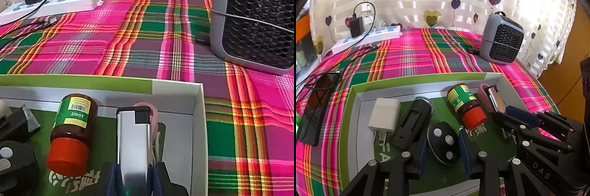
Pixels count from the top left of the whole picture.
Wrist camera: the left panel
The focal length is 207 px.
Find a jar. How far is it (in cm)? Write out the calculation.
Location: (73, 133)
Opposite edges: (51, 131), (91, 138)
Apparent size = √((91 - 51)² + (138 - 131)²) = 41 px
Physical size ≈ 2.8 cm
Depth = focal length · physical size / apparent size = 207 · 2.8 / 41 = 14.1 cm
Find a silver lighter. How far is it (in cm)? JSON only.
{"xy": [135, 157], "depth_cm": 12.3}
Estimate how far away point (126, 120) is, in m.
0.131
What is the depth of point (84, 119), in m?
0.139
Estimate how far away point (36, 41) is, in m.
0.286
